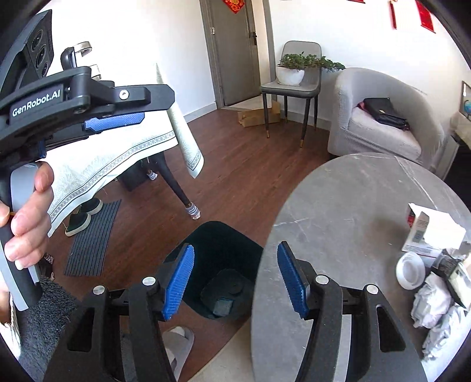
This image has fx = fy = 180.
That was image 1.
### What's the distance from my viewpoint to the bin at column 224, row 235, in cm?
around 52.4 centimetres

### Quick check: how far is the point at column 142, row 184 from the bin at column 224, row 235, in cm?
around 90.7 centimetres

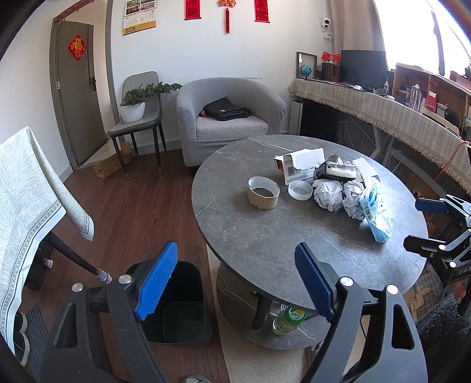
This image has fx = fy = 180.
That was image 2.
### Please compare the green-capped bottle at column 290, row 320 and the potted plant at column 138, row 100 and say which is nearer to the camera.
the green-capped bottle

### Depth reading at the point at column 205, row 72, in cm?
around 133.2 centimetres

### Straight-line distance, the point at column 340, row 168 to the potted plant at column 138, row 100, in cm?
around 129.0 centimetres

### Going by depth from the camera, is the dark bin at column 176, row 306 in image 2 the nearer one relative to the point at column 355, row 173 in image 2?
no

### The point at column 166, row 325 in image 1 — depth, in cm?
around 51.8 centimetres

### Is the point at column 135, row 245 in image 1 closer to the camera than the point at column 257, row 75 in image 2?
yes

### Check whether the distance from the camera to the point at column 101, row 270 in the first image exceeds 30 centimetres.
yes

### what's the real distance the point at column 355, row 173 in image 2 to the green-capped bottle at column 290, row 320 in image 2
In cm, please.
around 31.6 centimetres

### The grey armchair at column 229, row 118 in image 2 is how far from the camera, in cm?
around 120.9 centimetres

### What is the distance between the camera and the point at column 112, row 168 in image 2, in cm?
around 139.0 centimetres

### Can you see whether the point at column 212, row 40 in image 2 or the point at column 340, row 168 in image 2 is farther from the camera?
the point at column 212, row 40 in image 2

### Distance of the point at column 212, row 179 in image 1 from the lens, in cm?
around 109.5 centimetres

